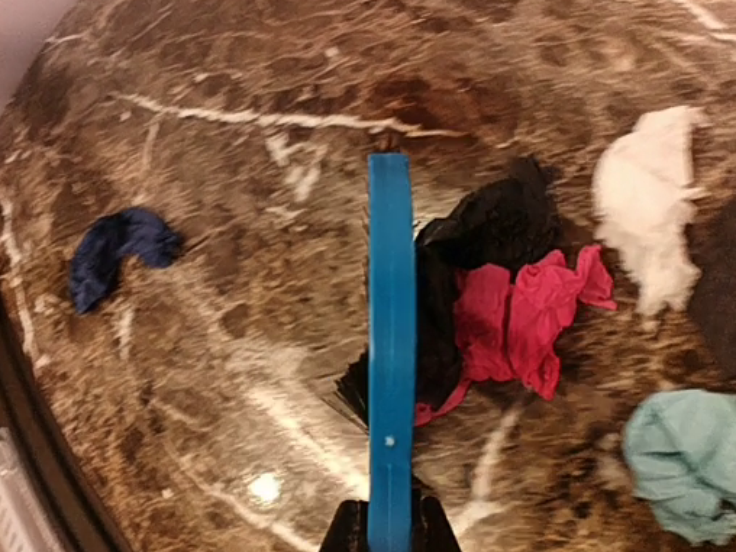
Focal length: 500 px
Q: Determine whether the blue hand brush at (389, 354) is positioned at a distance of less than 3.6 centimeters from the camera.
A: No
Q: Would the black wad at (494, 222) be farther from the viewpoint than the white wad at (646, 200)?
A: Yes
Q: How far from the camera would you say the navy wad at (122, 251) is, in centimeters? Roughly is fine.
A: 24 centimeters.
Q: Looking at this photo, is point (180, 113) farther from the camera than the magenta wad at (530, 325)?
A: Yes
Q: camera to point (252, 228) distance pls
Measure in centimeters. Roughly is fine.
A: Approximately 22 centimeters.
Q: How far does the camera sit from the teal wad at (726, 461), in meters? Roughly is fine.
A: I'd estimate 0.11 meters.
